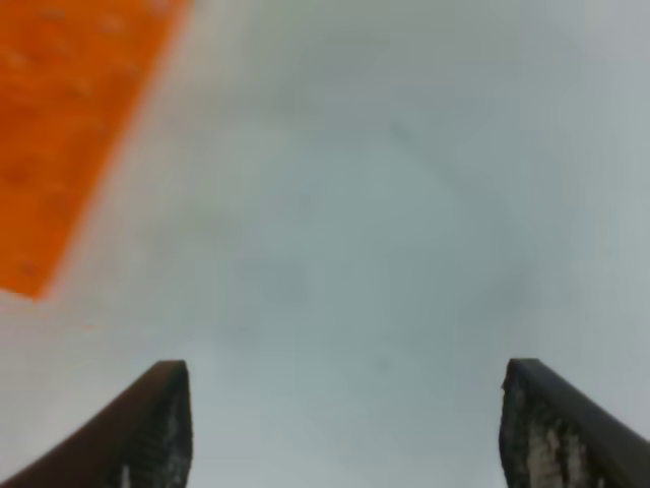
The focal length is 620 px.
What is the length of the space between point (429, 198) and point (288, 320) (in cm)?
9.2

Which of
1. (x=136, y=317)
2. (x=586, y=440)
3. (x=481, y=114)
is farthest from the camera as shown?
(x=481, y=114)

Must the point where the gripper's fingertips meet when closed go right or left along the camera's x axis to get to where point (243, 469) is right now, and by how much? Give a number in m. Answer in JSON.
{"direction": "left", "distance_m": 0.040}

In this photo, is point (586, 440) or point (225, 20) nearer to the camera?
point (586, 440)

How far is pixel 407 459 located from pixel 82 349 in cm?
15.4

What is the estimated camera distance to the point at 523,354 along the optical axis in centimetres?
29.4

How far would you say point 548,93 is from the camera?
0.327 meters

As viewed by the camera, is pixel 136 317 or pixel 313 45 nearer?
pixel 136 317

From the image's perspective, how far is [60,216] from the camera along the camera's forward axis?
10.01 inches

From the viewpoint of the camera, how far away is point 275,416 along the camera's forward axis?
0.281 meters

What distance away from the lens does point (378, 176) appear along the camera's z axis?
31.0 centimetres

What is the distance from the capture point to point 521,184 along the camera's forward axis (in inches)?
12.36

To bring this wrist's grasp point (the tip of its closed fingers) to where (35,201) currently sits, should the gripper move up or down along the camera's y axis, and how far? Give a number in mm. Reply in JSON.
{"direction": "up", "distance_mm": 47}

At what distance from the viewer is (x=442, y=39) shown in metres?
0.330

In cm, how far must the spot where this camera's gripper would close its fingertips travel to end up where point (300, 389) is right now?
16.8

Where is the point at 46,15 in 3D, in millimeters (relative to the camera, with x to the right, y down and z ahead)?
(-119, -97, 266)

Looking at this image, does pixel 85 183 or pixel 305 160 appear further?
pixel 305 160

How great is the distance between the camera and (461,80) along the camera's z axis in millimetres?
325

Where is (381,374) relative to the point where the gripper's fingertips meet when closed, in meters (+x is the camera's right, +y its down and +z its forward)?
(0.023, 0.030, 0.167)

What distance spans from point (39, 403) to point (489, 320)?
0.207m

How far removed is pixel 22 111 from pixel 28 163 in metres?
0.022

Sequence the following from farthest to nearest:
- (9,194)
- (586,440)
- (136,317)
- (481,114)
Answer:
(481,114)
(136,317)
(9,194)
(586,440)

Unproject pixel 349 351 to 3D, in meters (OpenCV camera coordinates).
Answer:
(0.011, 0.050, 0.289)

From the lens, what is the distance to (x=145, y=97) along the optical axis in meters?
0.309

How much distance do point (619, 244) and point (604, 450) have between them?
23.1cm

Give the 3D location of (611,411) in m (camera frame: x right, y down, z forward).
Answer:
(0.047, 0.027, 0.103)

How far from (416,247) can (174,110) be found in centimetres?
13.8
